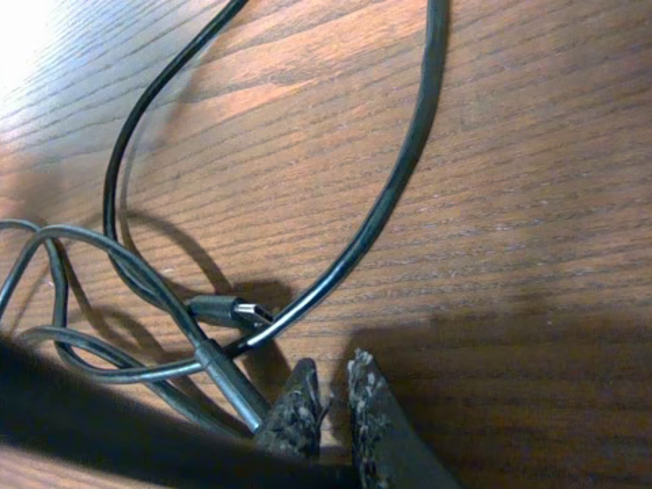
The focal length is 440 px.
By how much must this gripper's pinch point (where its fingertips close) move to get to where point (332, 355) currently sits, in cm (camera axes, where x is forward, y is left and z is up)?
(1.2, -0.2, 0.8)

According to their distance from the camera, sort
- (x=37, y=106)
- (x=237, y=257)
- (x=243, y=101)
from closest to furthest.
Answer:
(x=237, y=257), (x=243, y=101), (x=37, y=106)

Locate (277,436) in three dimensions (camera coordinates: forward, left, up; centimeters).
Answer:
(6.5, 0.7, -2.9)

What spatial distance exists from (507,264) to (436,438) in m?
0.038

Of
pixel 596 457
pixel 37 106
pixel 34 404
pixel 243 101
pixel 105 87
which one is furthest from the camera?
pixel 37 106

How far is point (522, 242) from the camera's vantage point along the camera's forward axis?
91mm

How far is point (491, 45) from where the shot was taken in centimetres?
10.8

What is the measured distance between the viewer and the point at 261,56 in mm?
159

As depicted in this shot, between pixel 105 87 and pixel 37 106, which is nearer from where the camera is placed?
pixel 105 87

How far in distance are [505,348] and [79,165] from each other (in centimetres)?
21.2

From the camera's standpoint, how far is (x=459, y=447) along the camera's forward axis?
0.281ft

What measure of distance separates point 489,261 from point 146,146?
0.495ft

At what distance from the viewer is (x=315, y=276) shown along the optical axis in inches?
4.60

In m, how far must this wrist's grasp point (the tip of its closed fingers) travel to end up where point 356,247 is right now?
0.038

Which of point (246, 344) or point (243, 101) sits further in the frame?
point (243, 101)

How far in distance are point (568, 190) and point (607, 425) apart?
0.044m

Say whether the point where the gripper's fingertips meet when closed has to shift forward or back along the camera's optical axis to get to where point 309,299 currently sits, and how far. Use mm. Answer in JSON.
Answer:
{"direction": "forward", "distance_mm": 18}

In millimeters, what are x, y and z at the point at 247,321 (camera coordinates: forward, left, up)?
(120, 21, -21)

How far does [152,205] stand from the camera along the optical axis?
0.170m

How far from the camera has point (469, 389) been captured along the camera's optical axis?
8.8 cm

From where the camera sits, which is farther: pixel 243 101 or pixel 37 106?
pixel 37 106

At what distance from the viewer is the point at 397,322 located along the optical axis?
10.0 cm

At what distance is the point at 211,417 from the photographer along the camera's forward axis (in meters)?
0.121

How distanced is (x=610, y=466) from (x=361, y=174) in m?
0.081

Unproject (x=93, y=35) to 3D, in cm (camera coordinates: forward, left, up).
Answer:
(25.7, 13.7, 12.3)

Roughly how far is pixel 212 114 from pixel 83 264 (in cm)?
8.5

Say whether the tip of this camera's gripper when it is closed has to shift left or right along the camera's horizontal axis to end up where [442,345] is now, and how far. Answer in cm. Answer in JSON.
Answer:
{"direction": "right", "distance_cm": 2.5}
